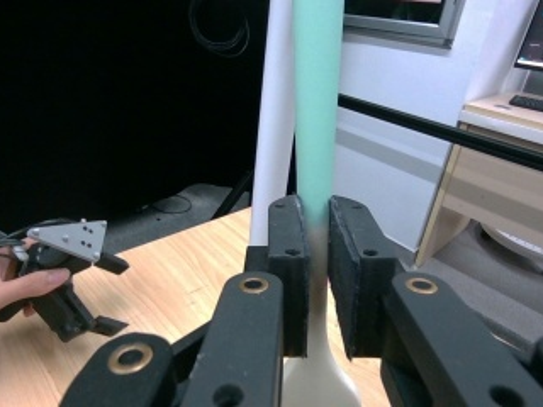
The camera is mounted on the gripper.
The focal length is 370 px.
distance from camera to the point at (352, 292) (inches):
3.1
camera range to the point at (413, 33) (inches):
54.5
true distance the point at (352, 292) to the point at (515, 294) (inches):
74.1
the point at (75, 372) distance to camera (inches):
16.4
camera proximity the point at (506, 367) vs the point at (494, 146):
point at (506, 367)
